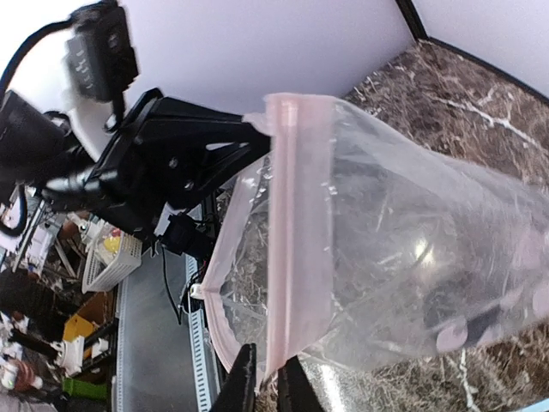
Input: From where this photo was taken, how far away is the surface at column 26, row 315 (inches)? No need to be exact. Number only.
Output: 73
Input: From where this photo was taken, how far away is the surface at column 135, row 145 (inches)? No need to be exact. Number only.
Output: 6
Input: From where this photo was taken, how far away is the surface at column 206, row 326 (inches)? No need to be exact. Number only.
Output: 23
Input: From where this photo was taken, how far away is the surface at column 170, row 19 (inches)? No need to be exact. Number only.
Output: 21
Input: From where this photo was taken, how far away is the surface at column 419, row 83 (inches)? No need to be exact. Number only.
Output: 21
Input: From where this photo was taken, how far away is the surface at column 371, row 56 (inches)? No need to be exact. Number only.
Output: 26
